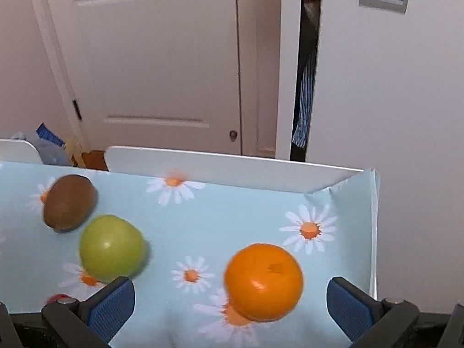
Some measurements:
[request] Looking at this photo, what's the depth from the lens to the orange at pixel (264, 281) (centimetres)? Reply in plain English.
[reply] Approximately 23.8 cm.
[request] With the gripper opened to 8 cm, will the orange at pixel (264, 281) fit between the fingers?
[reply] yes
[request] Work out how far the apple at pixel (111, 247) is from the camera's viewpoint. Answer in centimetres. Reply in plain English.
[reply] 25.8 cm from the camera.
